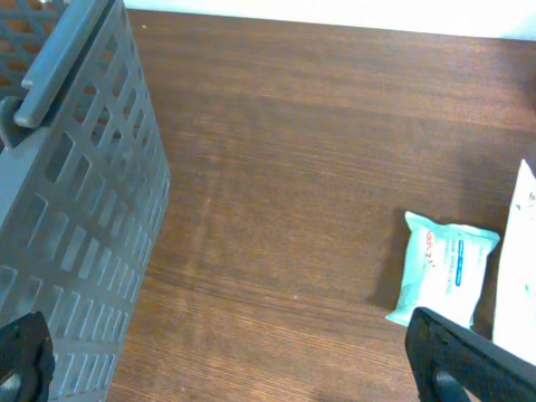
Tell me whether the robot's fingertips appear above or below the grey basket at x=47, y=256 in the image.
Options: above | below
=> below
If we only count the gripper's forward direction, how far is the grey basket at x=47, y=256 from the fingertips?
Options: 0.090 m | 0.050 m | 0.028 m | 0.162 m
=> 0.090 m
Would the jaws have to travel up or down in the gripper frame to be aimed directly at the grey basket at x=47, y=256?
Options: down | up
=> down
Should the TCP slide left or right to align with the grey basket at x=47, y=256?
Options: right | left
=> left
